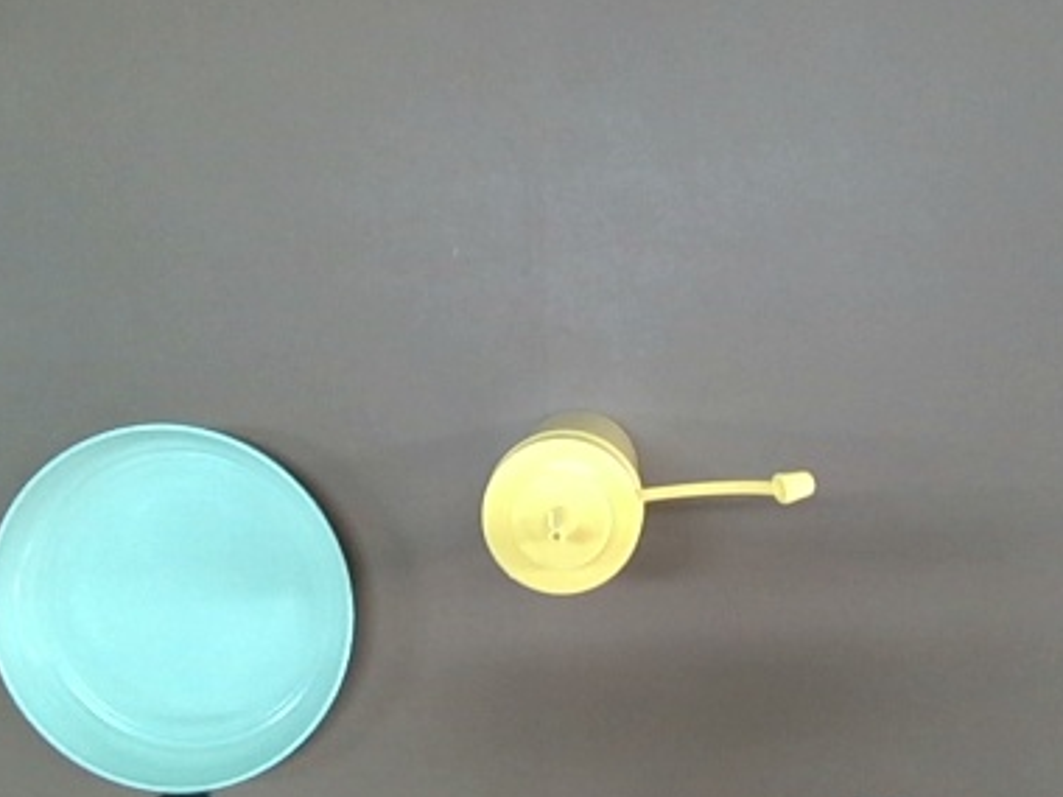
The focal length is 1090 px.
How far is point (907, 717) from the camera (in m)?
0.584
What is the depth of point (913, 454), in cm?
57.2
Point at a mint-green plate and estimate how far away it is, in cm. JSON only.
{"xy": [169, 583], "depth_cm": 58.7}
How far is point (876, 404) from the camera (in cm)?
57.1
